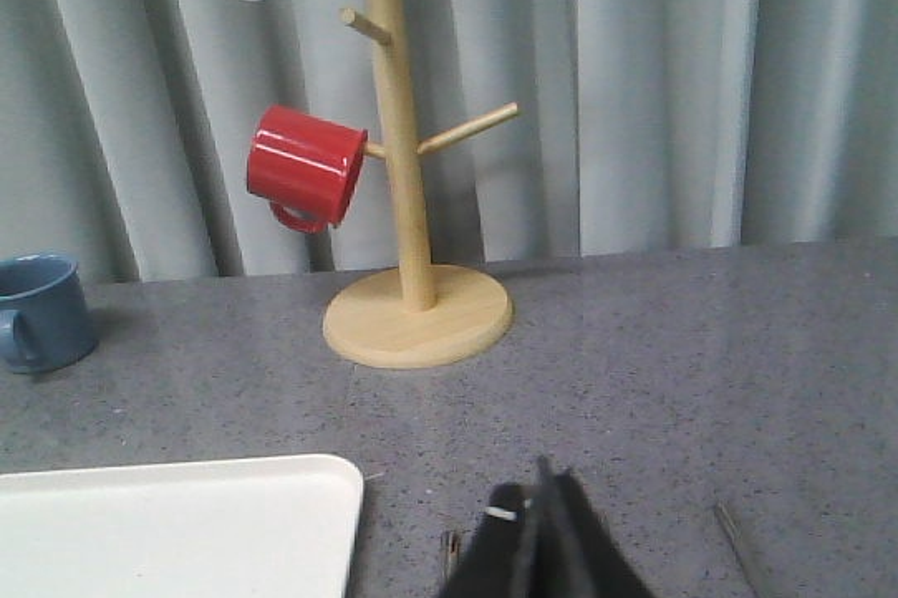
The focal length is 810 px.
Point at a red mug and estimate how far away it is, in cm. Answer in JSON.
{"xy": [304, 161], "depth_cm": 55.0}
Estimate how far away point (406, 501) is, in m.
0.470
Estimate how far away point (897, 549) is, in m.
0.426
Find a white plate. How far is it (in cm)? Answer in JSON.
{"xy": [171, 592], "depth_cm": 41.8}
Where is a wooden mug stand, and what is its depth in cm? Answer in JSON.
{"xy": [421, 313], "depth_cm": 63.6}
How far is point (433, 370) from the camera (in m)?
0.588
